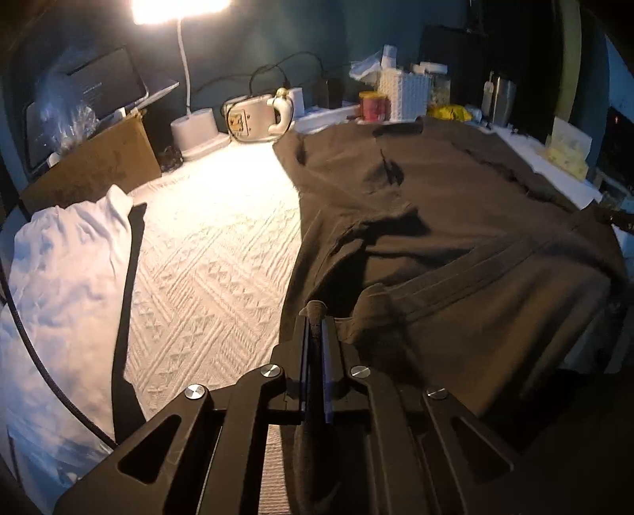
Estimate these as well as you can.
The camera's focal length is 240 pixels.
Measure the straight-line distance from the surface at x=205, y=296 to the dark brown T-shirt seen at x=455, y=221. Report lengths in mm. Answer in a sentence. It's about 245 mm.
